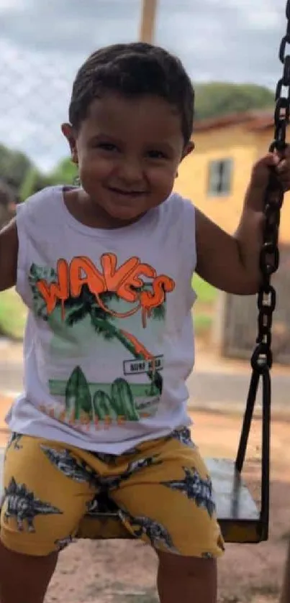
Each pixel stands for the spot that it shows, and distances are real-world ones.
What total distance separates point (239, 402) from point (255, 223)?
12.8 ft

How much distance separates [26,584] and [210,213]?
427 centimetres

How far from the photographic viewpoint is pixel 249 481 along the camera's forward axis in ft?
10.7

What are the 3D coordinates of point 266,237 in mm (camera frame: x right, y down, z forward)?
(179, -94, 1302)

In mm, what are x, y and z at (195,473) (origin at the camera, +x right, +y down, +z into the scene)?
(72, 248, 1267)

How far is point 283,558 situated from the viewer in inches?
97.0

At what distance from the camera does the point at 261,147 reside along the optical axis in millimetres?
5207

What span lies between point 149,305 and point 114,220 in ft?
0.47

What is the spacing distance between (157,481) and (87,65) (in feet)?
1.97

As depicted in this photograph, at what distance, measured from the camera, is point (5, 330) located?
17.6ft

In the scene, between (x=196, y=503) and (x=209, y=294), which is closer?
(x=196, y=503)

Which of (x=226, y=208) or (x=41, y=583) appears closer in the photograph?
(x=41, y=583)

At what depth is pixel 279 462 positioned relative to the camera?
12.6 feet

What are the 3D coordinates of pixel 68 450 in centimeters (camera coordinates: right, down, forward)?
(-11, 21, 126)

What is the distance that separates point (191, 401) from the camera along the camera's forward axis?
5.18 metres

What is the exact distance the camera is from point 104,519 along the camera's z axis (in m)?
1.23

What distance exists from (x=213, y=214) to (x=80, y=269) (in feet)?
13.5

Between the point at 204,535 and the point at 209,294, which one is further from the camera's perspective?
the point at 209,294

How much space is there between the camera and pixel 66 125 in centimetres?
130

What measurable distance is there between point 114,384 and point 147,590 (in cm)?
99

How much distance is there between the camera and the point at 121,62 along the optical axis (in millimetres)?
1223
